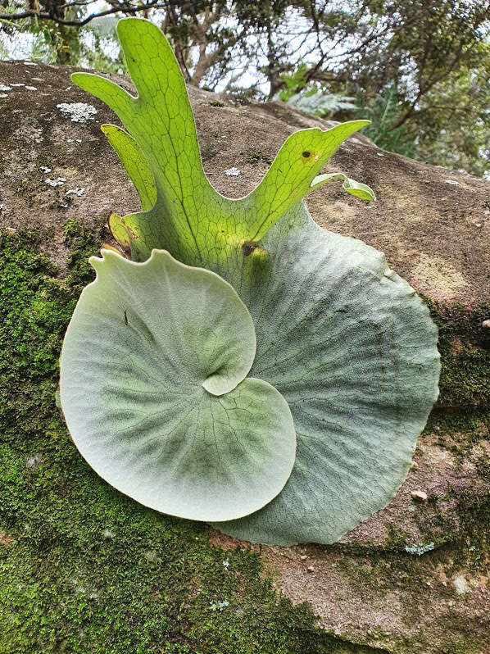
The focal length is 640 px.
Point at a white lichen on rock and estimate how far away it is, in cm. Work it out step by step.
Pixel: (78, 111)
Edge pixels: (56, 106), (94, 114)
Span in the image = sqrt((94 - 56)^2 + (114 - 106)^2) = 39 px
Actual span ≈ 3.5 cm
Distance from the camera = focal length * actual span / span in the image = 640 * 3.5 / 39 = 57.4 cm
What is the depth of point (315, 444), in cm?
36.6
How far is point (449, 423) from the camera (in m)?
0.424
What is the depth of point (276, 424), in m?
0.353
